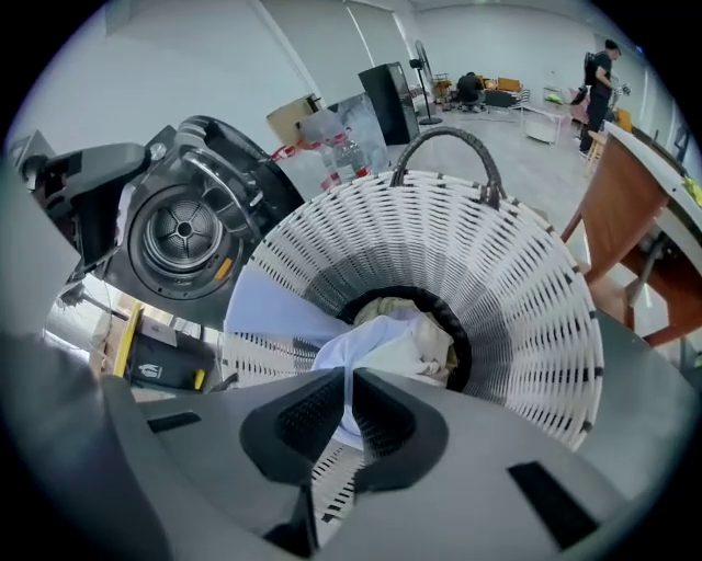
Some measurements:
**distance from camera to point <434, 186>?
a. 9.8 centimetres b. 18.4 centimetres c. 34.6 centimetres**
b

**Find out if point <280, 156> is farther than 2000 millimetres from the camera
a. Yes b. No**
b

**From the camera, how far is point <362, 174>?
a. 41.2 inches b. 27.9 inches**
a

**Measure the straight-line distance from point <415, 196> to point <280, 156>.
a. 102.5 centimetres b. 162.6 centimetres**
a

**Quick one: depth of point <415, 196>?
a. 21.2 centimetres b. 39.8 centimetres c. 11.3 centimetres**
a

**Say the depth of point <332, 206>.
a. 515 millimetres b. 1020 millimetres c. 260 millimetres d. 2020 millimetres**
c

